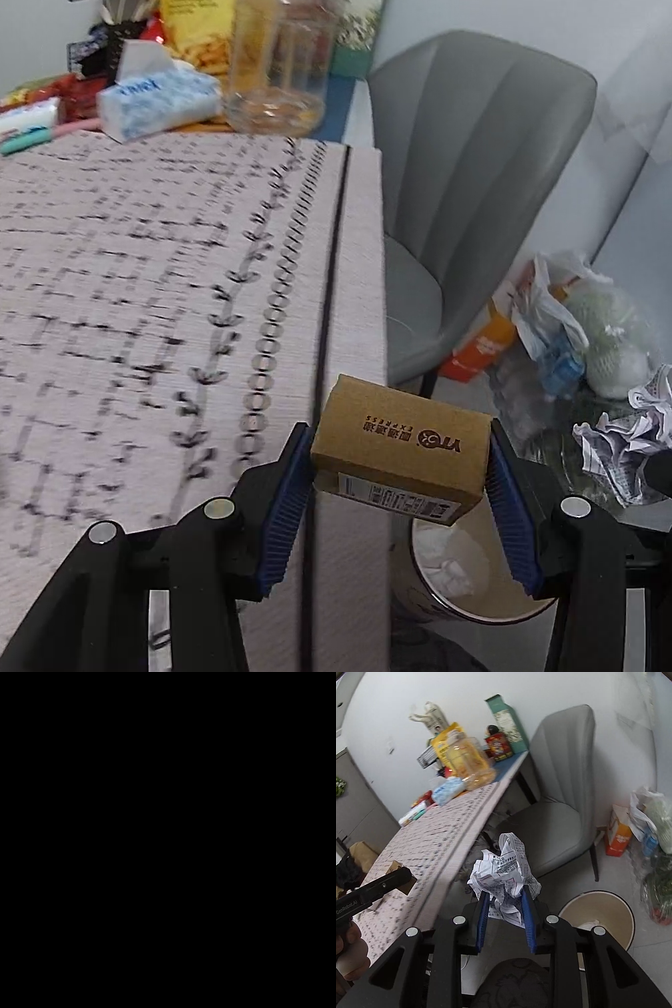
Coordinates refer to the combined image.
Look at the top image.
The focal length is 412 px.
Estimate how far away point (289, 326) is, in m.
0.22
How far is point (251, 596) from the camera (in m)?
0.06
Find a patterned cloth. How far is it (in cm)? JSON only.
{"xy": [129, 301], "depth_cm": 20.8}
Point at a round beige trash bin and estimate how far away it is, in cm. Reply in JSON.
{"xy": [465, 575], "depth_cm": 61.1}
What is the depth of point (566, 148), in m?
0.48
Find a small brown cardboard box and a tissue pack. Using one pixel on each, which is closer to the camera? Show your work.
Small brown cardboard box: at (403, 444), depth ≈ 10.4 cm
Tissue pack: at (155, 101), depth ≈ 34.7 cm
Depths: 10.4 < 34.7
Closer to the camera: small brown cardboard box
